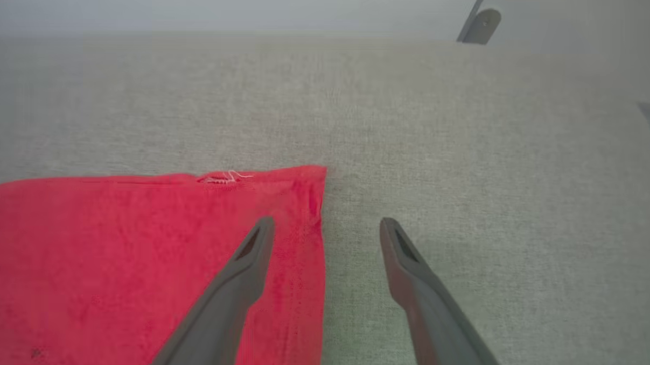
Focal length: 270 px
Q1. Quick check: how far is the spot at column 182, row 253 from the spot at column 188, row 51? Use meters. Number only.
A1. 0.189

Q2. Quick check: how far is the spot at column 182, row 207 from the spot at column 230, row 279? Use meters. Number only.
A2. 0.114

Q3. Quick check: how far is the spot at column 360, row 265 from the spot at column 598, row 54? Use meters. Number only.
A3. 0.610

